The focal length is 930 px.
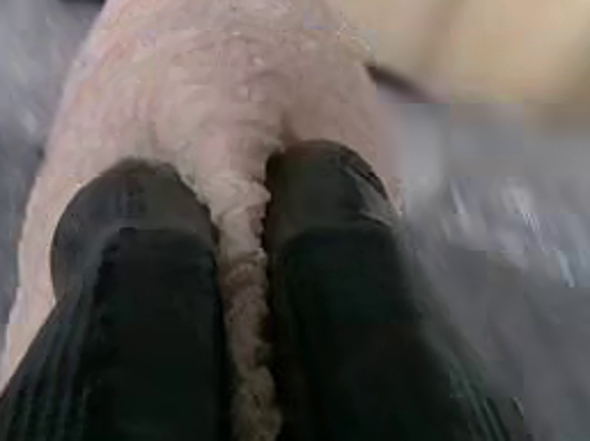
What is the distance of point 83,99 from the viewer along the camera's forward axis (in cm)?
12.1

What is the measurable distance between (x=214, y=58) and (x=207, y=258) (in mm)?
36

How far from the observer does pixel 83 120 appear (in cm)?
11.5

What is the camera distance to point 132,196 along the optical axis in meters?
0.08

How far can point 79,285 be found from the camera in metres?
0.07

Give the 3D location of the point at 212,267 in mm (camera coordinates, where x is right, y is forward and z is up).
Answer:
(-6, 69, -3)

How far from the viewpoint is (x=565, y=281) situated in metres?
0.17

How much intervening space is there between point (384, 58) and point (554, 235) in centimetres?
34.9

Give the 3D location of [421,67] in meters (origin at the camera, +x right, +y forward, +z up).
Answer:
(0.067, 0.516, 0.083)

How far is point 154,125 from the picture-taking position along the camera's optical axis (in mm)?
93

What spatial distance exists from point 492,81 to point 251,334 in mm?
457

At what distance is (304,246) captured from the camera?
0.07 m

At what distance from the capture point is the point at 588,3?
0.48 meters

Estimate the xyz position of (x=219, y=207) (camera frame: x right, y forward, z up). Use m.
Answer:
(-0.007, 0.080, 0.001)

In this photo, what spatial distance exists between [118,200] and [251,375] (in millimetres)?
19

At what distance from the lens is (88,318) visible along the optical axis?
0.06 metres
